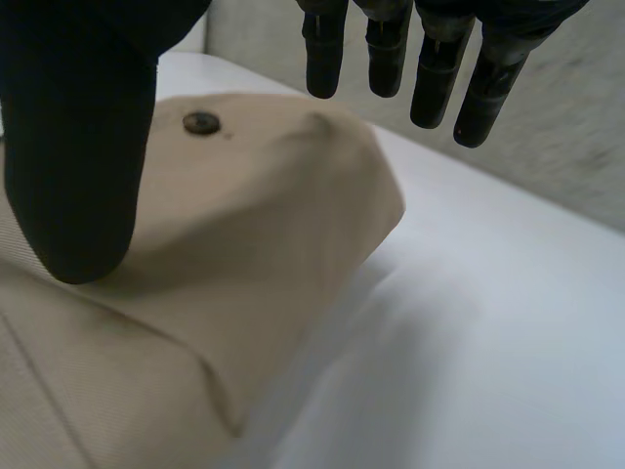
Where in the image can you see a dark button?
[202,122]

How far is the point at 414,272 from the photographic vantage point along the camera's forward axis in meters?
0.31

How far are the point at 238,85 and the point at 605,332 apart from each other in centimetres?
63.4

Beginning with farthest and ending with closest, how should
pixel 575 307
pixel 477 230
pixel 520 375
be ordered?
1. pixel 477 230
2. pixel 575 307
3. pixel 520 375

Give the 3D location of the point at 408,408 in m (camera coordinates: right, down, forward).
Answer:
(0.055, 0.098, 0.212)

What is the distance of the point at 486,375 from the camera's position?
0.24 meters

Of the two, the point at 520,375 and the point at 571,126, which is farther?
the point at 571,126

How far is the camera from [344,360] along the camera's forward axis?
9.02 inches

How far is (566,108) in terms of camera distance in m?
0.48

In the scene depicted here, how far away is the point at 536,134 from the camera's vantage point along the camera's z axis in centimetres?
51.0

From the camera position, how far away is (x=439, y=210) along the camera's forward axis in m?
0.42

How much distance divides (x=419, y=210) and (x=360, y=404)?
0.25m

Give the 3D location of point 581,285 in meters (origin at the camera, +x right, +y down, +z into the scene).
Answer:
(0.250, 0.050, 0.350)

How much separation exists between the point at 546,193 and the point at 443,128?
171 millimetres

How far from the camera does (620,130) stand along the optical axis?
454 millimetres

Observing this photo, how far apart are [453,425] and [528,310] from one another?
14.2 centimetres

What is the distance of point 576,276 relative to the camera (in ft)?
1.19

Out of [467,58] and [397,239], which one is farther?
[467,58]

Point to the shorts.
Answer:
[244, 224]
